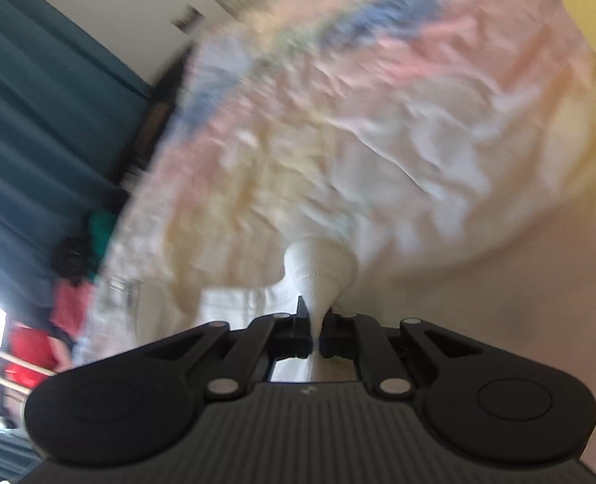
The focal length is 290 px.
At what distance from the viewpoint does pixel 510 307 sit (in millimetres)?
140

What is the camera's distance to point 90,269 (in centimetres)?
106.5

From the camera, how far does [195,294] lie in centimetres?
36.6

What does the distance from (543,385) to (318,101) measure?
414 millimetres

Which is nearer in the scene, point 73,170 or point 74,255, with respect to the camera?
point 74,255

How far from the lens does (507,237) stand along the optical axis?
0.512 feet

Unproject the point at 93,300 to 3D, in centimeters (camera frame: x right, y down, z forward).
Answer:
(-49.3, 14.3, 58.1)

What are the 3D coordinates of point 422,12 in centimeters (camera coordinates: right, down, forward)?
(18.1, -34.2, 31.0)

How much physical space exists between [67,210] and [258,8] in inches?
54.94

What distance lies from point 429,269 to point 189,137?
25.45 inches

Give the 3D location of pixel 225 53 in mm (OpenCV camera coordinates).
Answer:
(-201, -506, 666)

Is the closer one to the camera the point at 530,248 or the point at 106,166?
the point at 530,248

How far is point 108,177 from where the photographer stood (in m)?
1.431

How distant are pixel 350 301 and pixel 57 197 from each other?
168.1cm

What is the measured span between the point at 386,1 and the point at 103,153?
64.89 inches

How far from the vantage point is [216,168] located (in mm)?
484

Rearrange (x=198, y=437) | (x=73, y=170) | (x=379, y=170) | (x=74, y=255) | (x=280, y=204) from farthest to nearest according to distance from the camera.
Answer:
(x=73, y=170), (x=74, y=255), (x=280, y=204), (x=379, y=170), (x=198, y=437)

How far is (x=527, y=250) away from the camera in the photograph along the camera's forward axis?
0.145 meters

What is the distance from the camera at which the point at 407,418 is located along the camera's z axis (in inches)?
1.84

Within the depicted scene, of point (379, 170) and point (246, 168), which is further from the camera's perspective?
point (246, 168)

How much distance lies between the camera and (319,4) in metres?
0.511

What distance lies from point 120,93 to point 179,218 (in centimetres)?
160.5

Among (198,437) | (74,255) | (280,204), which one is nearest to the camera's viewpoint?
(198,437)
